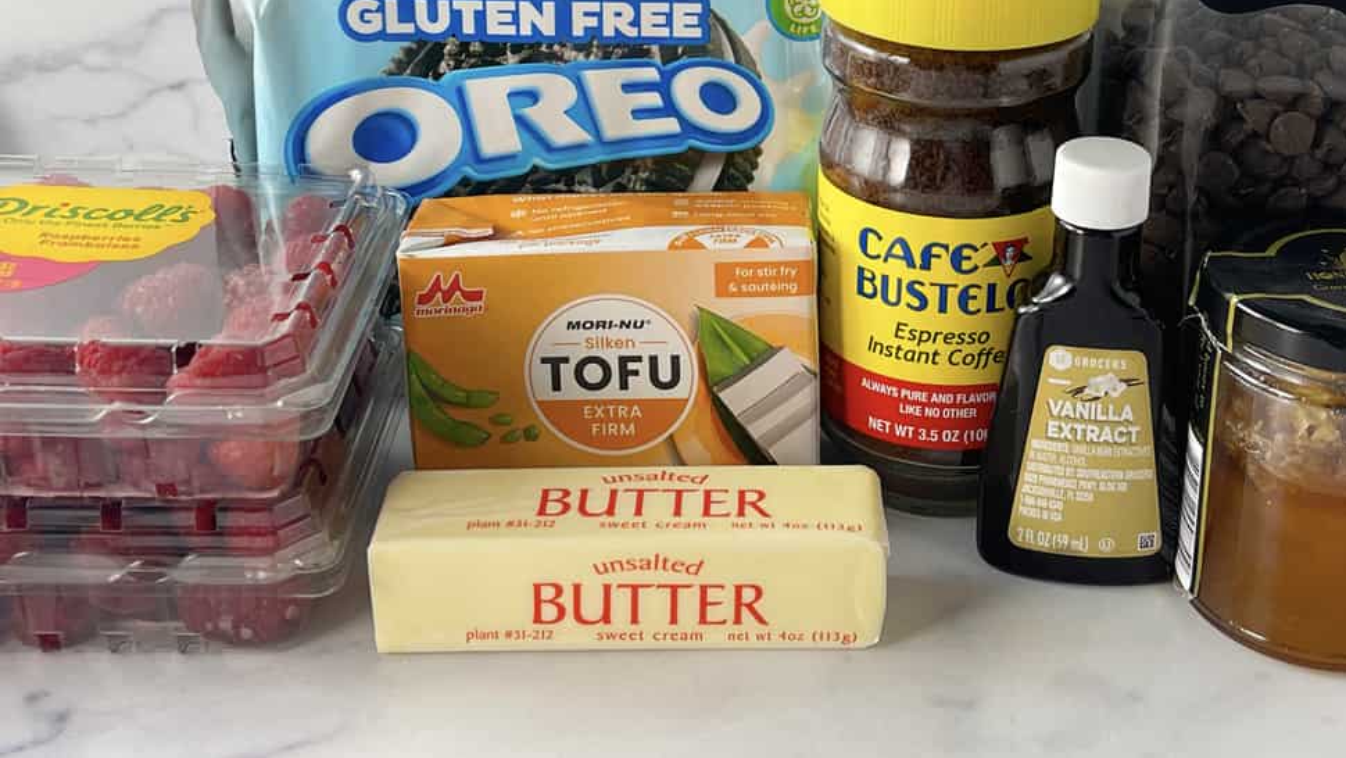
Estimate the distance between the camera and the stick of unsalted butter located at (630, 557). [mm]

about 602 millimetres

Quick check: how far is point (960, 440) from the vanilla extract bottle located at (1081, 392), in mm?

about 49 millimetres

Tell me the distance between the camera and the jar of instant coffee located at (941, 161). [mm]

about 633 millimetres

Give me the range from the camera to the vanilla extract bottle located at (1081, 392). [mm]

about 618 millimetres

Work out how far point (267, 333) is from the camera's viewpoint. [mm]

about 603 millimetres

